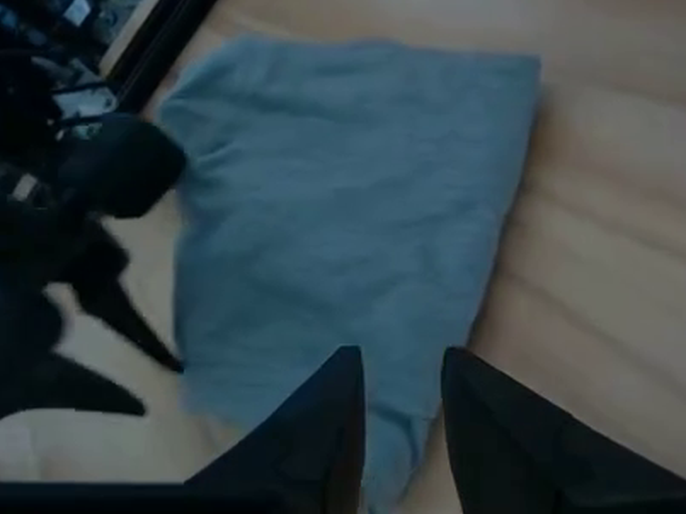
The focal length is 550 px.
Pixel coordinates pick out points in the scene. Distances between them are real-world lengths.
Query: I'd like to know the distance between the point at <632, 172> and the point at <363, 239>.
Result: 113 millimeters.
Query: Measure the straight-line distance from the point at <574, 274> to the point at <40, 283>.
Result: 196 millimeters.
Query: The point at <574, 274> further away than the point at <550, 53>? Answer yes or no.
Result: No.
Query: Would the point at <513, 22> be farther from the viewpoint than the point at <363, 239>? Answer yes or no.
Result: Yes.
Query: Is the point at <40, 283> nearer than 100 millimeters to the camera or not? Answer yes or no.
Result: No.
Query: please estimate depth for the point at <445, 82>
Result: 251 millimeters.
Query: Tell me how far into the scene the point at <632, 172> sits, measured from the camera.
Result: 223 millimeters.
